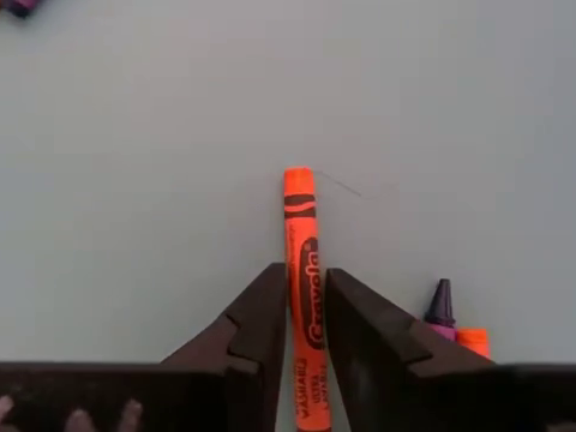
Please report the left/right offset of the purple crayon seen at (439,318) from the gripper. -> Right 3.4 centimetres
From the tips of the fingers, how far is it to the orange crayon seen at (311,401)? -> About 3.0 centimetres
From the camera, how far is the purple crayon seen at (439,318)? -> About 10.2 centimetres
